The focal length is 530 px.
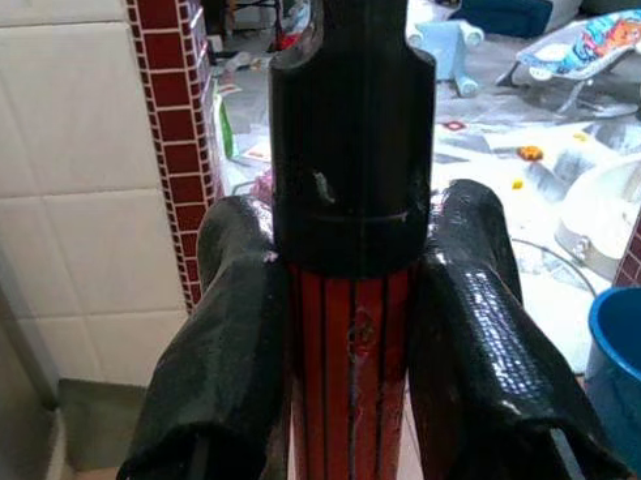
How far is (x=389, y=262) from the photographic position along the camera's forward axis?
7.3 centimetres

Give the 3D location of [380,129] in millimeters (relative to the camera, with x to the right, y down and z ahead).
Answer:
(7, -14, 65)

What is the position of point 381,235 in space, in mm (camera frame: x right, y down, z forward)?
(8, -1, 69)

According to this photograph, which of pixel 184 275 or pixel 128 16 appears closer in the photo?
pixel 128 16

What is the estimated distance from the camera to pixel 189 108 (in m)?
0.698

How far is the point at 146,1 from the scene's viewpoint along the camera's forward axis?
611mm

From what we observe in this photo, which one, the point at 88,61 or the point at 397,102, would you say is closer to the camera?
the point at 397,102

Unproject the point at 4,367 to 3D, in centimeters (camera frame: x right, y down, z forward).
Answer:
(-47.4, 19.1, 79.5)

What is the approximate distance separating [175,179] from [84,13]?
244mm

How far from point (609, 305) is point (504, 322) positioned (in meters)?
1.000

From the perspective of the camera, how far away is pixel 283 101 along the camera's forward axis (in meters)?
0.067

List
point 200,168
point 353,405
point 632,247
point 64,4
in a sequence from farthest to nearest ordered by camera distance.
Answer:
point 632,247 → point 200,168 → point 64,4 → point 353,405

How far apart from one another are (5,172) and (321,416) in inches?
31.20

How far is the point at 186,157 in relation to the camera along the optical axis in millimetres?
739

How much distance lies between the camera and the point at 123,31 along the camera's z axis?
0.630 m

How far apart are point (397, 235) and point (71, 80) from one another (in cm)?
70.5

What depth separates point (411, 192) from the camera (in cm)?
6.8

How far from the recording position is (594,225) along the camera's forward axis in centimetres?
140.8

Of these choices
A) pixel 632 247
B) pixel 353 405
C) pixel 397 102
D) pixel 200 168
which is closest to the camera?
pixel 397 102

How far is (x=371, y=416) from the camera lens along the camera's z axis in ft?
0.289

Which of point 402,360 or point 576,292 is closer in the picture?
point 402,360

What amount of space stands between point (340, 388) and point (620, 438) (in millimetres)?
985

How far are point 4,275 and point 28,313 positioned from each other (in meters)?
0.084
